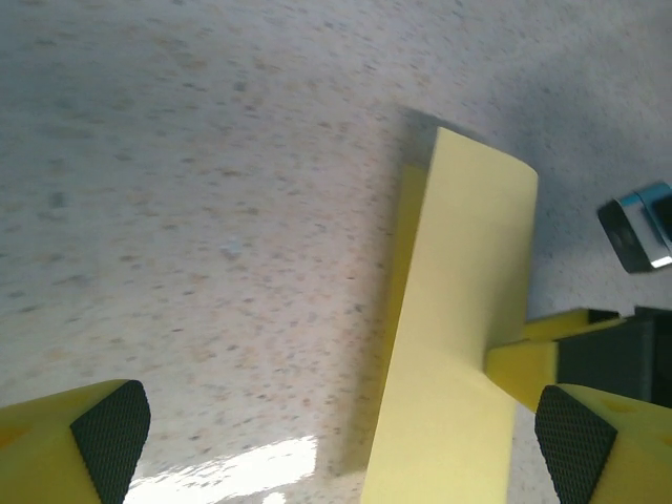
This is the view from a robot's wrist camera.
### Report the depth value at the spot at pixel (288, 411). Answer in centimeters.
18.6 centimeters

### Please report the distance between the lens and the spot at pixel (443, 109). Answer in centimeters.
25.1 centimeters

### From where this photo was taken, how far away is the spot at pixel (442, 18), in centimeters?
25.2 centimeters

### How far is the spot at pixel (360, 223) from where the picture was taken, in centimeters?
21.2 centimeters

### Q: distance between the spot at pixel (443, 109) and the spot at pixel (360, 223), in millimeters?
98 millimeters

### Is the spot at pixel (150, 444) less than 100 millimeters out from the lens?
No

